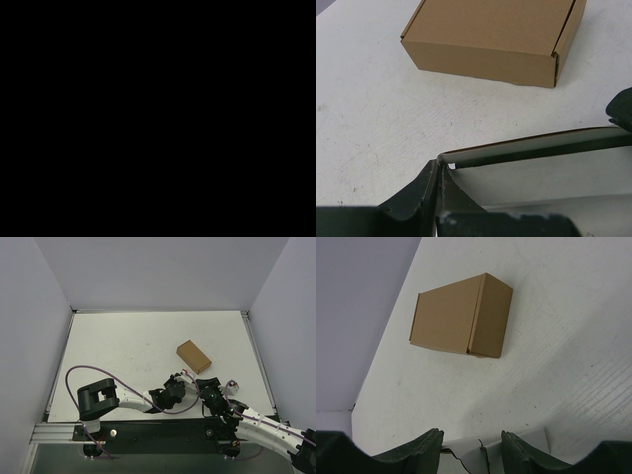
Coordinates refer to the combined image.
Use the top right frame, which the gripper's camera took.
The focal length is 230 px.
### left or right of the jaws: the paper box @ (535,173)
It's right for the paper box @ (535,173).

